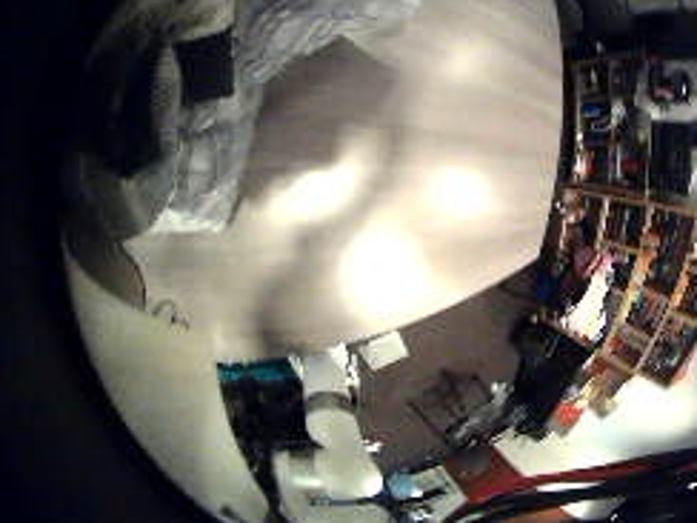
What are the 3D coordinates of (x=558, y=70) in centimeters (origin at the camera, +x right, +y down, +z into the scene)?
(44.2, -43.5, 18.9)

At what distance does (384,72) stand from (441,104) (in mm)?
103

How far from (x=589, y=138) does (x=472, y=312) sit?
1856 mm

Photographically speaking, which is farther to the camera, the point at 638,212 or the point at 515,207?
the point at 638,212

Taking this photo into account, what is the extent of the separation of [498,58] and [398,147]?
0.27 meters

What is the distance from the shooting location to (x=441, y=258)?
365 mm

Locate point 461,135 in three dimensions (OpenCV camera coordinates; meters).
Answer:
(0.170, -0.202, 0.271)

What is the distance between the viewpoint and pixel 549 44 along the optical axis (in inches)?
6.35

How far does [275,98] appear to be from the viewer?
24.7cm

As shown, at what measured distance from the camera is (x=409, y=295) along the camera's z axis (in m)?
0.39

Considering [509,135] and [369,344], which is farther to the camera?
[369,344]

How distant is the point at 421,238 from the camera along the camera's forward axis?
34.4 cm

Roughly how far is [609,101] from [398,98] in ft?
6.39

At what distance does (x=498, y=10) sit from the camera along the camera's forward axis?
0.15m

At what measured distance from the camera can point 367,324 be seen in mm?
405

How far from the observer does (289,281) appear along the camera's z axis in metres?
0.36

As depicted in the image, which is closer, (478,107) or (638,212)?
(478,107)

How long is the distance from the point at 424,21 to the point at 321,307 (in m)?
0.50

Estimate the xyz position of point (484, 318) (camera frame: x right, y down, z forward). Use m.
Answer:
(1.042, 0.532, 1.541)

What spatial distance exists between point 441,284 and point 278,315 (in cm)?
29.2

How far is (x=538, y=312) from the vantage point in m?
1.67
